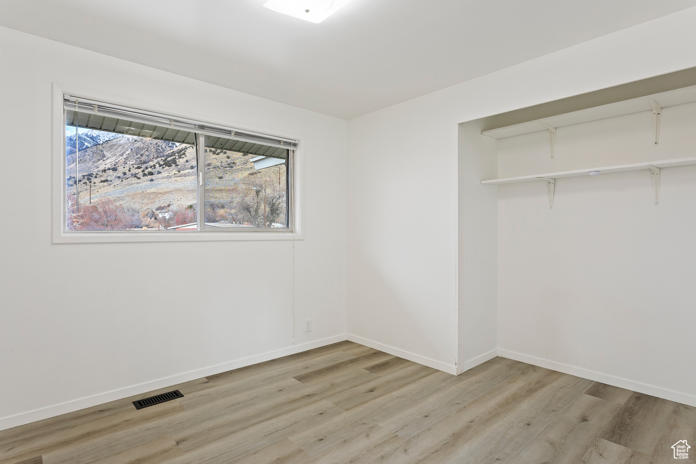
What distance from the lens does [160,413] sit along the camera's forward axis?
251 centimetres

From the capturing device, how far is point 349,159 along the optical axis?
4.25 meters

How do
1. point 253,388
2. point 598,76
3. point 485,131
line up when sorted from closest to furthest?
point 598,76
point 253,388
point 485,131

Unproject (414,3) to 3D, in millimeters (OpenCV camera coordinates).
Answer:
(374, -1278, 2092)

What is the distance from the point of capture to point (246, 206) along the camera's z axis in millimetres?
3568

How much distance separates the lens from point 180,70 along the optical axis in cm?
295

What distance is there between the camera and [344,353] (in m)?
3.78

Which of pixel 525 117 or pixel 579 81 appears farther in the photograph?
pixel 525 117

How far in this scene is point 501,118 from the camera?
3.43 m

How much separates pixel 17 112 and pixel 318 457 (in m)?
2.80

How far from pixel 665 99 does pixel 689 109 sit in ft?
0.83

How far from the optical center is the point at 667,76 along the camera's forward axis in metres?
2.52

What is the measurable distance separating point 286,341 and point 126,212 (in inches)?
72.4

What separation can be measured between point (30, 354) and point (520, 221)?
12.9ft

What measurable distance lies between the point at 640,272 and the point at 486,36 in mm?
2080

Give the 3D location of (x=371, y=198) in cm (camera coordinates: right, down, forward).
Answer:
(25, -36, 399)

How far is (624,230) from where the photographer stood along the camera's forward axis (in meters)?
2.89

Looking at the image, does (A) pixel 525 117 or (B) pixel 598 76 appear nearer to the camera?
(B) pixel 598 76

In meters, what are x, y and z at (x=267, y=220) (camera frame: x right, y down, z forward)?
(-0.80, -0.11, 3.72)

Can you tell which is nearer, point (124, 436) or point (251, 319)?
point (124, 436)

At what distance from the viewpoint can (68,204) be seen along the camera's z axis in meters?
2.64

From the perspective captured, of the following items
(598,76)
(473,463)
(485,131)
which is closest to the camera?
(473,463)

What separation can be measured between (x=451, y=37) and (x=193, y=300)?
2765 mm
